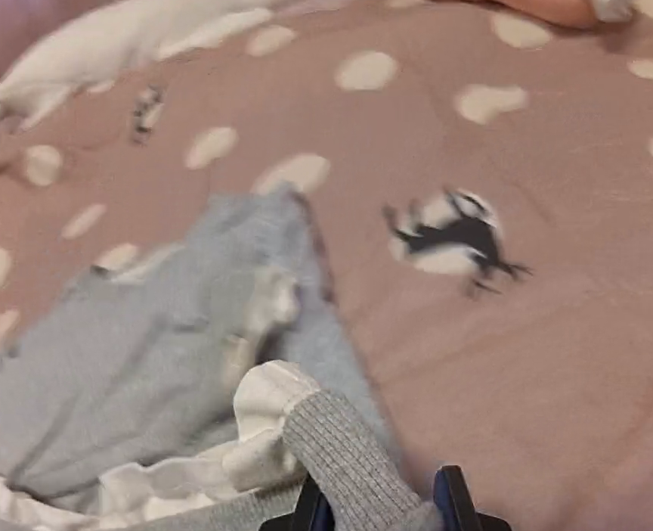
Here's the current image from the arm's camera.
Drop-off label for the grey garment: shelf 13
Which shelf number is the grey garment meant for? The grey garment is meant for shelf 13.
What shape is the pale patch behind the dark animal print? It is roughly round.
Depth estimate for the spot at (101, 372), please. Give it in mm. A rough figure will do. 263 millimetres
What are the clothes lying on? They are lying on a pinkish-brown fabric cover with pale spots, which looks like bedding.
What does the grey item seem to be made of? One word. Fabric
